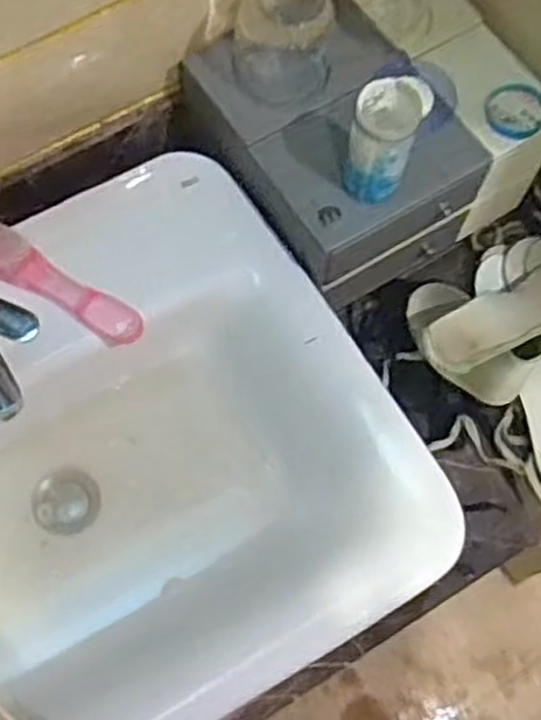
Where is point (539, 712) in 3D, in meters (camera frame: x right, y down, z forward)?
(0.439, 0.577, 1.302)

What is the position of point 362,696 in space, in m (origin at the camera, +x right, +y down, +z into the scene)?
(0.149, 0.546, 1.277)

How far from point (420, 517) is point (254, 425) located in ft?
0.542

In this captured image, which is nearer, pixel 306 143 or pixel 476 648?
pixel 306 143

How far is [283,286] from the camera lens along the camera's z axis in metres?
0.707

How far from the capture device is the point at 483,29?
30.11 inches

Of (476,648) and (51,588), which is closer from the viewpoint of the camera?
(51,588)

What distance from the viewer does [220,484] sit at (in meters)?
0.718

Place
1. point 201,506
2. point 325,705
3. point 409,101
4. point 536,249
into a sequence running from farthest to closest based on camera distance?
point 325,705 > point 536,249 > point 201,506 > point 409,101

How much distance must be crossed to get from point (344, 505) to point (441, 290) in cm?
22.3

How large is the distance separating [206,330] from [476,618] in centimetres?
86.5

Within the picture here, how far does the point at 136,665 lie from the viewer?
644 millimetres

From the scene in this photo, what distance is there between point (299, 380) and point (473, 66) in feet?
1.092

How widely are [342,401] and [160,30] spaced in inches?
14.27

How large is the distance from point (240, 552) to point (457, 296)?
0.300 m

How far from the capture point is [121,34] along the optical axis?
28.00 inches

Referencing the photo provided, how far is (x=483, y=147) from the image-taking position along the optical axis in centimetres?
71.2

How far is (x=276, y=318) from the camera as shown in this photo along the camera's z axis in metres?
0.705

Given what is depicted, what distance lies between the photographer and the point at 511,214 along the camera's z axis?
843 mm

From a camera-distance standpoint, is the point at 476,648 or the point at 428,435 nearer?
the point at 428,435

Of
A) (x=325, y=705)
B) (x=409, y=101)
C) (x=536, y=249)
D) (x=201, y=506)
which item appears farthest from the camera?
(x=325, y=705)

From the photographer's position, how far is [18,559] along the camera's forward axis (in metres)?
0.700

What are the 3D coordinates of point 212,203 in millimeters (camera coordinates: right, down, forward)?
(-52, -139, 731)
